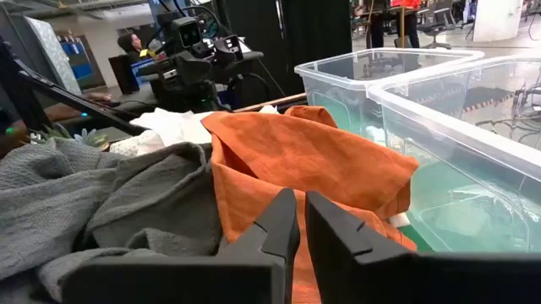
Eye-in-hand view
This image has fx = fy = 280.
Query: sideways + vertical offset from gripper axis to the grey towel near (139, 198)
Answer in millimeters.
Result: To center the grey towel near (139, 198) on the tool axis, the gripper moves 135 millimeters to the left and 72 millimeters down.
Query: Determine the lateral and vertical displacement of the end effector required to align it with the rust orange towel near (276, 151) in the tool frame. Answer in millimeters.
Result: You'd move 8 millimeters to the left and 32 millimeters down.
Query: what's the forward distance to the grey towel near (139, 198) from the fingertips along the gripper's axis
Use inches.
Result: I'd say 4.9 inches.
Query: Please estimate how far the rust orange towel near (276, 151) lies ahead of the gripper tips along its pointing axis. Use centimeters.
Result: Estimated 14.5 centimeters.
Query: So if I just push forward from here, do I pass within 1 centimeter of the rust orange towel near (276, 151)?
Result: nope
